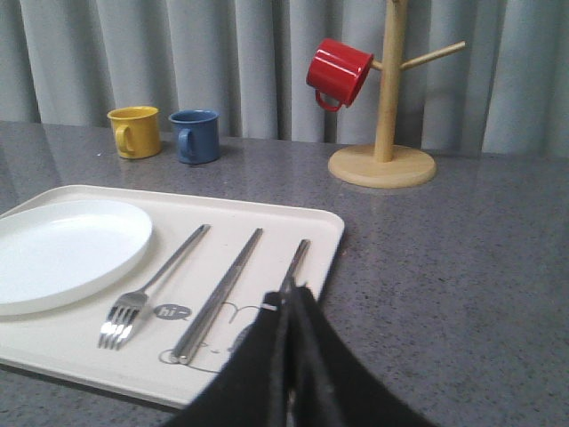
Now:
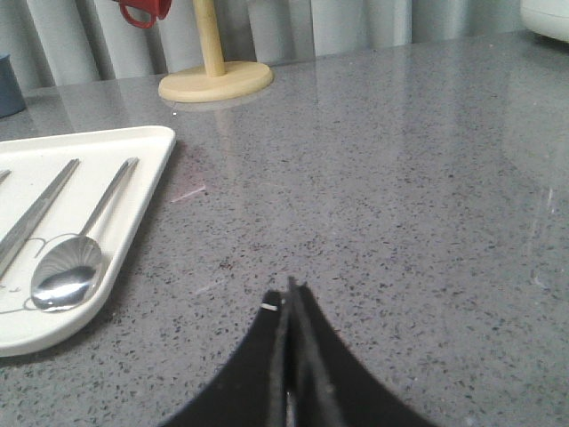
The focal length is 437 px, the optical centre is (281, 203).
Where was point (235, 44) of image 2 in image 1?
[405, 124]
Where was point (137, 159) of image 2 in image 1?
[310, 242]
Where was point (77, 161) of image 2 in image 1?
[262, 230]
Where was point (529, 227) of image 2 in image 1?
out of view
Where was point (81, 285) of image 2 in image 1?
hidden
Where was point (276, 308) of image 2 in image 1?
on the gripper
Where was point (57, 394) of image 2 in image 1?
out of view
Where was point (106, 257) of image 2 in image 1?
hidden
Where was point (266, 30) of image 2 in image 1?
[437, 120]
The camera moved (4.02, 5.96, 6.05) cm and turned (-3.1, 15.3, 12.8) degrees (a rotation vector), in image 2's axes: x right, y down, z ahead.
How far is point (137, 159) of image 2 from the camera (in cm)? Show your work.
Same point in image 1: (310, 242)
Lens distortion: small
Without the rotation = (310, 242) rotated by (3.1, -15.3, -12.8) degrees = (199, 224)
Disparity in y = 224 − 159 = 65 px
Pixels from centre = 224 − 203 = 21 px
Depth = (focal length × move down − pixels from centre × move ahead) ÷ disparity = (437 × 5.96 − 21 × 6.05) ÷ 65 = (2604.52 − 127.05) ÷ 65 = 2477.47 ÷ 65 = 38.1 cm
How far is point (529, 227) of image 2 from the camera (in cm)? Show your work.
Same point in image 1: out of view, so can't triangulate
Estimated depth ≈ 24.5 cm
